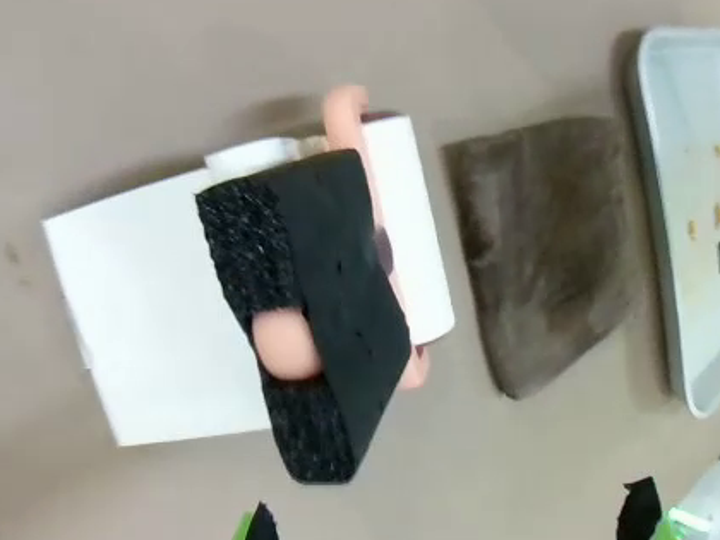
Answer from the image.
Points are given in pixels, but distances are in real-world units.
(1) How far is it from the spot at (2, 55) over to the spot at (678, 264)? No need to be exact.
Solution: 54 cm
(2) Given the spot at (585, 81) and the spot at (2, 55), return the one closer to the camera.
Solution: the spot at (2, 55)
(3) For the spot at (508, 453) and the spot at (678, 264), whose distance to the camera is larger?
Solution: the spot at (678, 264)
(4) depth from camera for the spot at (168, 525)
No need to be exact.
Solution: 27 cm
